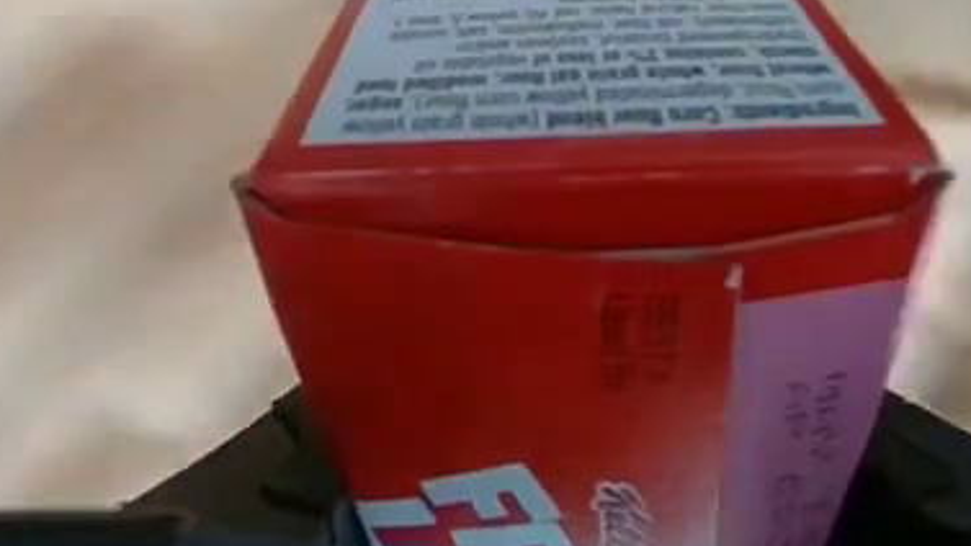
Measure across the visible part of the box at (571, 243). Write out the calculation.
Actual span ≈ 4.0 cm
Endpoints: (253, 243), (918, 243)
Span in pixels = 918 − 253 = 665 px
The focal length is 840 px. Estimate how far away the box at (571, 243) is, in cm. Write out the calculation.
Distance from the camera = focal length × actual span / span in pixels = 840 × 4.0 / 665 = 5.1 cm
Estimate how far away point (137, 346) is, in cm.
30.3
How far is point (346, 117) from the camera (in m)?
0.06
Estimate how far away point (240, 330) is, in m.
0.32
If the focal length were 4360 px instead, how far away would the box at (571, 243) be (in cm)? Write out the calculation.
Distance from the camera = focal length × actual span / span in pixels = 4360 × 4.0 / 665 = 26.2 cm
